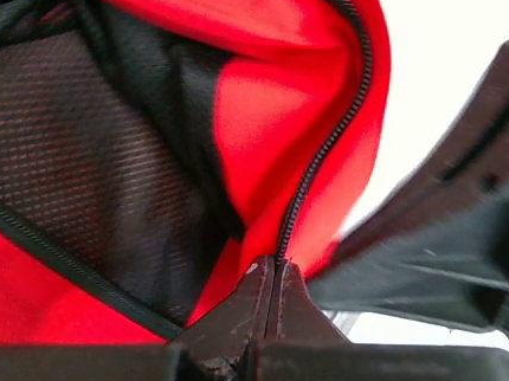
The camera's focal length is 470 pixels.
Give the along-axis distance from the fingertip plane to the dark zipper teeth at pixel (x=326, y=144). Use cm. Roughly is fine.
3 cm

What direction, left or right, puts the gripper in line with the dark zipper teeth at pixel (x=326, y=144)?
right

